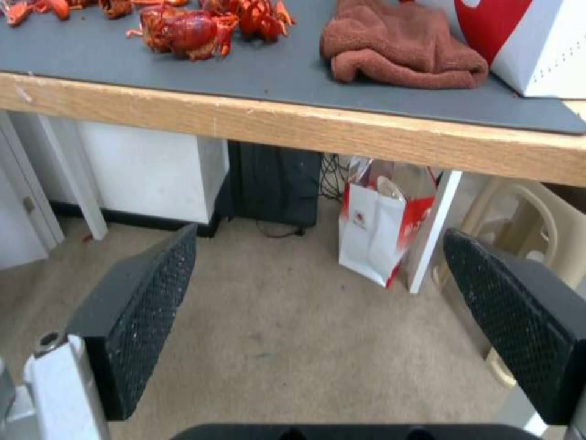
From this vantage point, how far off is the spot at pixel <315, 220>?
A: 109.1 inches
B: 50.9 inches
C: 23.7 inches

B

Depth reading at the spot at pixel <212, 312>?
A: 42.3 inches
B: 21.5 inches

A

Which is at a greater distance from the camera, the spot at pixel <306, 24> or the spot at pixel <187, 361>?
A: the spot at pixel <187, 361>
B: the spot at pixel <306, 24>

A

